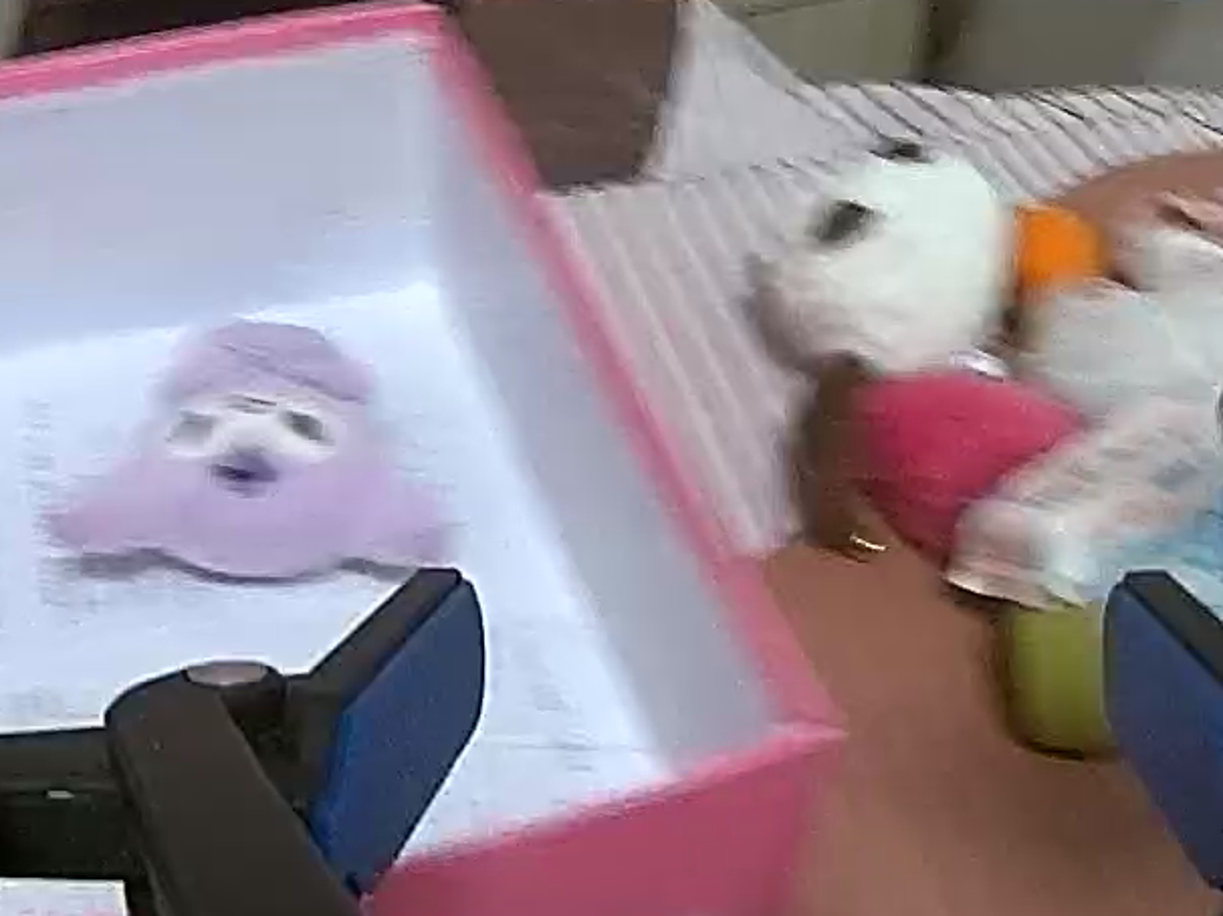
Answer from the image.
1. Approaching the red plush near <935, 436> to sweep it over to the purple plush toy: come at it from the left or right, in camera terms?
right
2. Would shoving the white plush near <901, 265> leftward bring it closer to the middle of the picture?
yes
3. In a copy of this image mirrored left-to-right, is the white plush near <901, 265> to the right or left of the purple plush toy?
left
